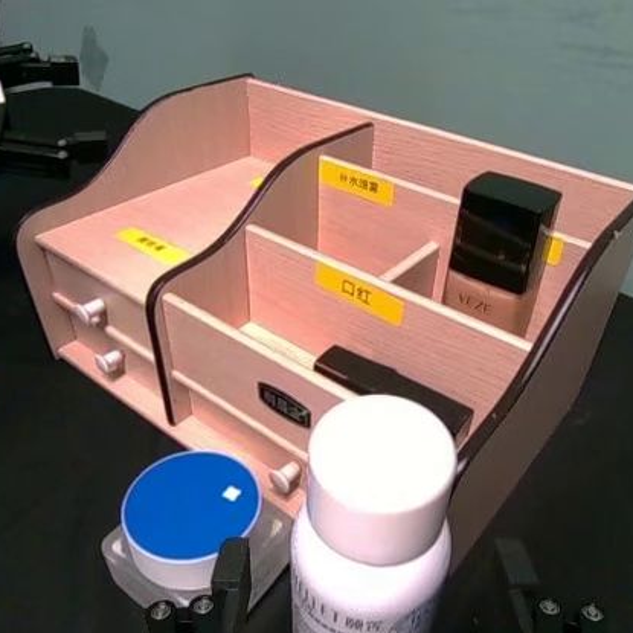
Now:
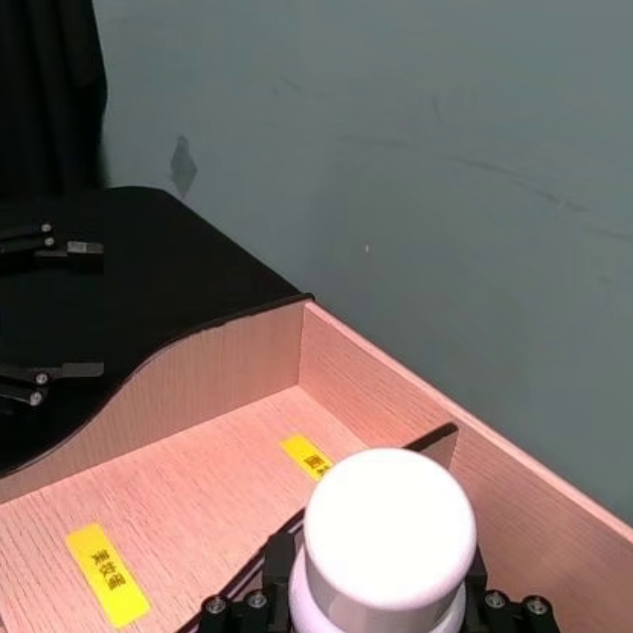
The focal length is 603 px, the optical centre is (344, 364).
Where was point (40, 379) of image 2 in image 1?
[61, 143]
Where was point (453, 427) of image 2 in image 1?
[370, 124]
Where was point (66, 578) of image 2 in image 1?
[124, 250]
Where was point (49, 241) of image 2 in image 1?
[33, 55]
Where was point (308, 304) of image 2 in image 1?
[249, 79]
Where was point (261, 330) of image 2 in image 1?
[219, 99]
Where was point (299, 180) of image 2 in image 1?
[210, 40]
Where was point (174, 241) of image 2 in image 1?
[103, 123]
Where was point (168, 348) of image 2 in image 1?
[156, 106]
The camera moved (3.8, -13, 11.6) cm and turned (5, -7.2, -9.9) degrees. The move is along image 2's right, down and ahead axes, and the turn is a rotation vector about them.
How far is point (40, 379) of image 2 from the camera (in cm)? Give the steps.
Same point in image 1: (61, 143)
Lens distortion: small
With the camera's turn undone = (61, 143) rotated by (-5, 7.2, 9.9) degrees = (189, 174)
Disparity in y = 174 - 379 = -205 px
Pixels from centre = 174 - 364 = -190 px
Depth = (focal length * move down - pixels from centre * move ahead) / disparity = (603 * (-13) - (-190) * 11.6) / (-205) = (-7839 - (-2204)) / (-205) = -5635 / (-205) = 27.5 cm
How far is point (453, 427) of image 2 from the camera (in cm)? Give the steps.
Same point in image 1: (370, 124)
Lens distortion: small
With the camera's turn undone = (370, 124) rotated by (-5, 7.2, 9.9) degrees = (481, 194)
Disparity in y = 194 - 427 = -233 px
Pixels from centre = 194 - 364 = -170 px
Depth = (focal length * move down - pixels from centre * move ahead) / disparity = (603 * (-13) - (-170) * 11.6) / (-233) = (-7839 - (-1972)) / (-233) = -5867 / (-233) = 25.2 cm
